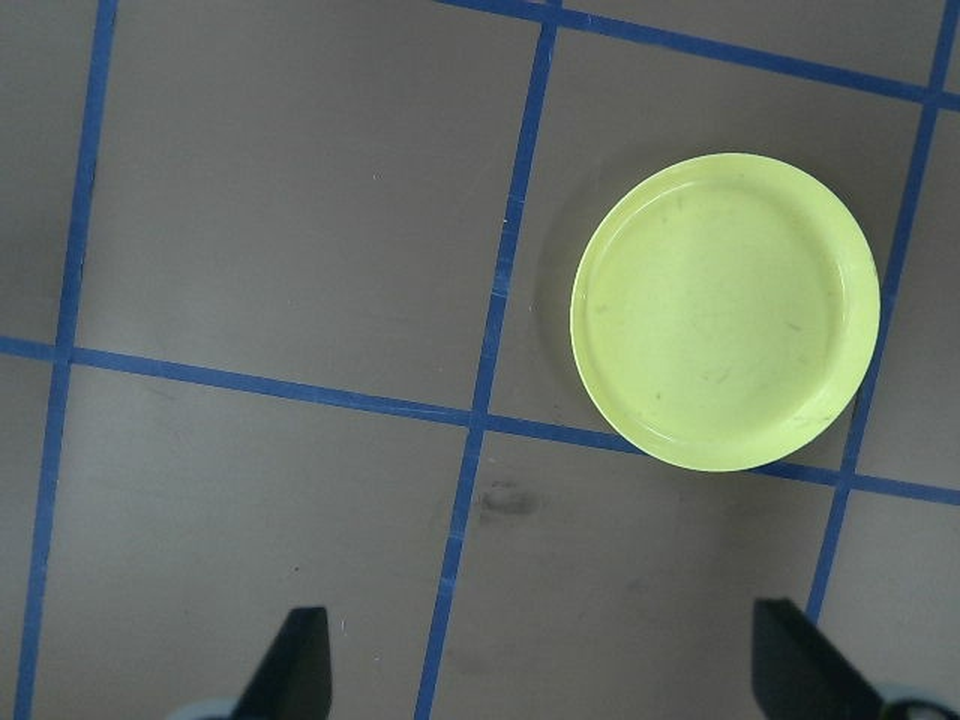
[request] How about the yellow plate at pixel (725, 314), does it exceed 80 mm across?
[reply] Yes.
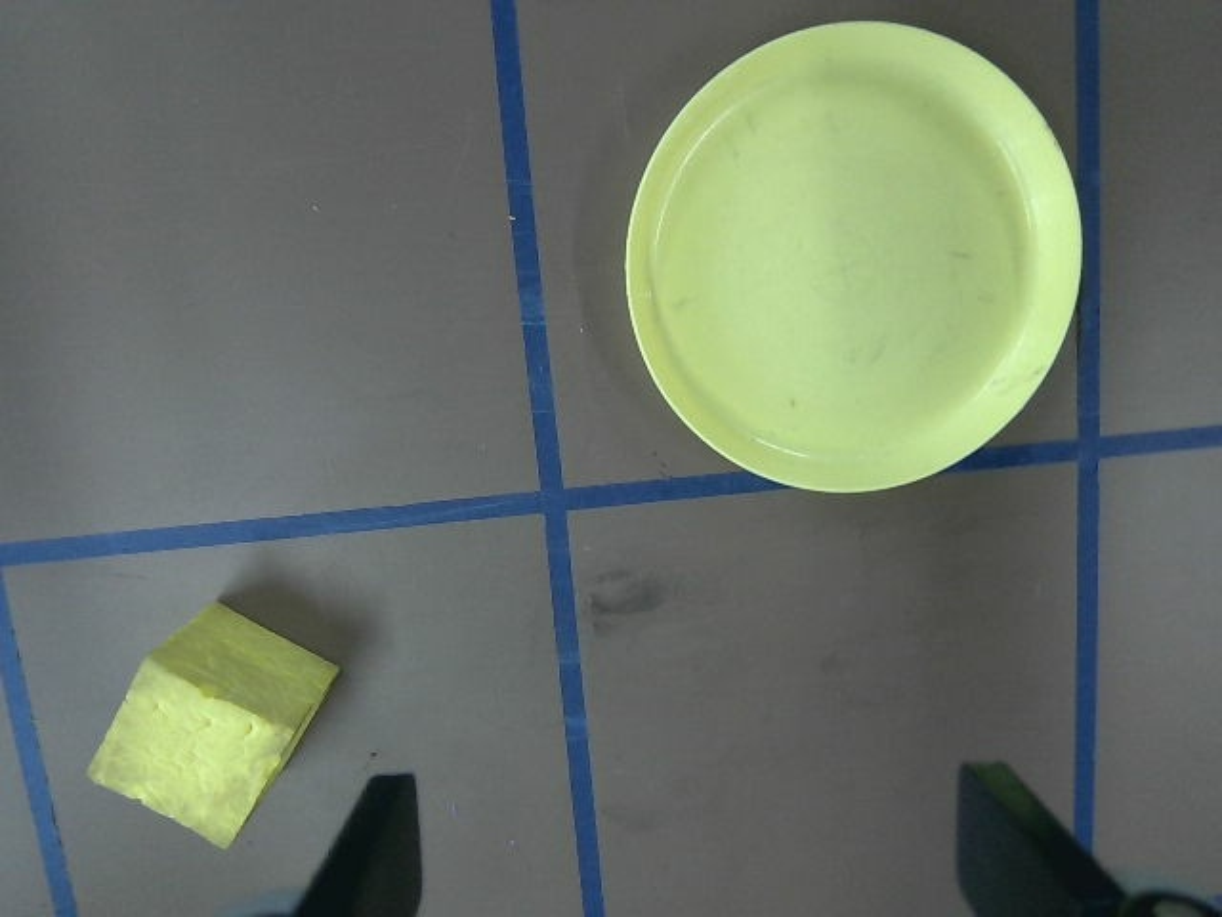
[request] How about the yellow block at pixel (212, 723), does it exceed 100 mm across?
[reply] No.
